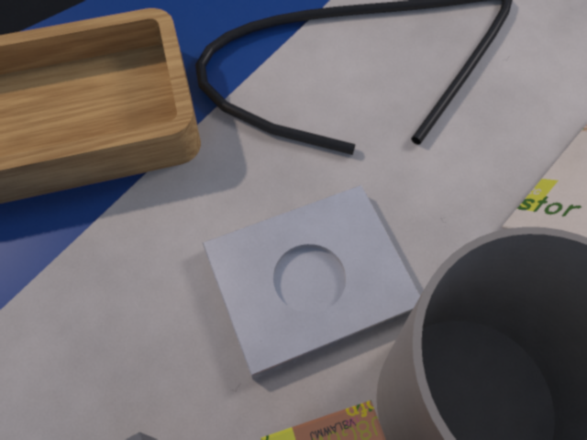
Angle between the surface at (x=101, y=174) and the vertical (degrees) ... 0
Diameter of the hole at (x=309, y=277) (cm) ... 3.4
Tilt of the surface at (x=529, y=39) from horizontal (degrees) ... 0
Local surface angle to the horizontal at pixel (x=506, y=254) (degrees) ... 89
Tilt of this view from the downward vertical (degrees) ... 26
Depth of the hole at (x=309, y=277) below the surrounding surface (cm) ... 0.4
